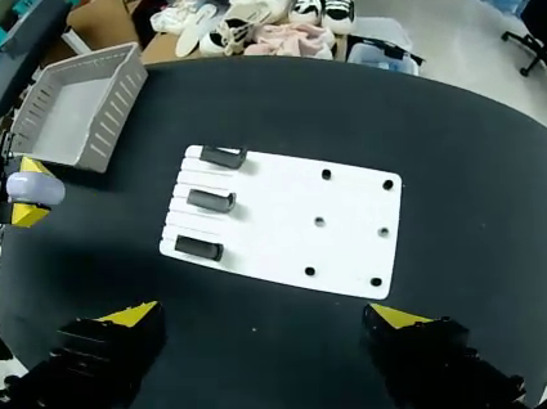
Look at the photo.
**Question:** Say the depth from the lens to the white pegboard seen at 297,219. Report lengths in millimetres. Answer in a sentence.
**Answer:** The white pegboard seen at 297,219 has a depth from the camera of 329mm.

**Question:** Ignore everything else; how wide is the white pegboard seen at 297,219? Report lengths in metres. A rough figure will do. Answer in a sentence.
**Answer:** The width across the white pegboard seen at 297,219 works out to 0.16m.

